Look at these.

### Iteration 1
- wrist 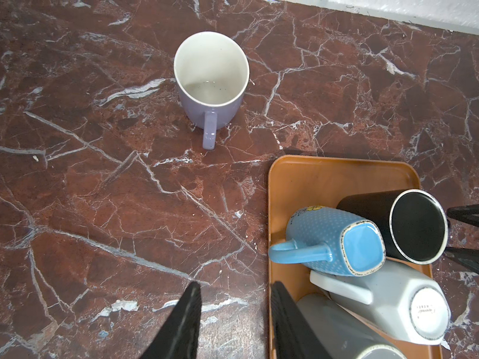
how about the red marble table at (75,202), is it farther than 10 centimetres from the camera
yes
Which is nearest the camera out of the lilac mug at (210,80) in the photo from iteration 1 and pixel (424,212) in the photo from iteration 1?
Of the lilac mug at (210,80) in the photo from iteration 1 and pixel (424,212) in the photo from iteration 1, the lower depth value goes to pixel (424,212) in the photo from iteration 1.

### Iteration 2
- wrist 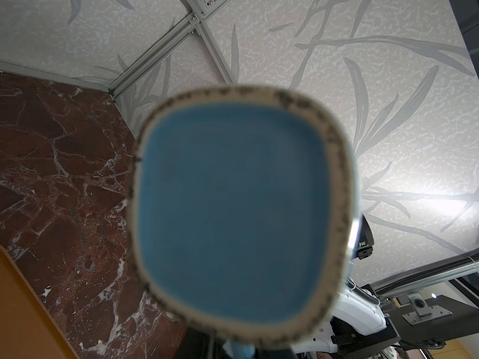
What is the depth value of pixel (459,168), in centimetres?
Pixel (459,168) sits 60.1 centimetres from the camera.
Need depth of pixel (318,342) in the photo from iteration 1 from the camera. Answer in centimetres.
The image puts pixel (318,342) in the photo from iteration 1 at a depth of 6.1 centimetres.
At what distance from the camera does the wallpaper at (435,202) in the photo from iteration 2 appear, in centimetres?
Along the camera's viewing axis, the wallpaper at (435,202) in the photo from iteration 2 is 63.4 centimetres out.

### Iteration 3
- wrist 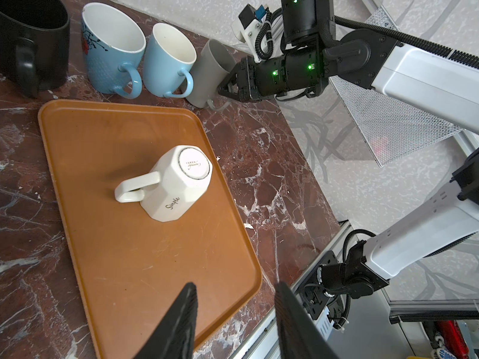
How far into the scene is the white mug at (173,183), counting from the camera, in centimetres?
Along the camera's viewing axis, the white mug at (173,183) is 25.3 centimetres out.
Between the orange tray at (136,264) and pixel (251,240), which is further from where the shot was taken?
Checking pixel (251,240) against the orange tray at (136,264), the farther from the camera turns out to be pixel (251,240).
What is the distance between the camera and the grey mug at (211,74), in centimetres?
From the viewpoint of this photo, the grey mug at (211,74) is 40.8 centimetres away.
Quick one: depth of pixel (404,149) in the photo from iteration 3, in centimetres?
Along the camera's viewing axis, pixel (404,149) in the photo from iteration 3 is 55.8 centimetres out.
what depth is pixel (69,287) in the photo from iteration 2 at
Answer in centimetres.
From the lens, pixel (69,287) in the photo from iteration 2 is about 34.5 centimetres away.
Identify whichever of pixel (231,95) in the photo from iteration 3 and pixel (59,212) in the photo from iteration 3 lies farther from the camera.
Of pixel (231,95) in the photo from iteration 3 and pixel (59,212) in the photo from iteration 3, the camera is farther from pixel (231,95) in the photo from iteration 3.
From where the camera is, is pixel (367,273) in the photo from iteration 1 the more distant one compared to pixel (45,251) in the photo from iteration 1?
no
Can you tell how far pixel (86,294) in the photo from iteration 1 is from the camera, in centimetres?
The estimated depth of pixel (86,294) in the photo from iteration 1 from the camera is 25.1 centimetres.
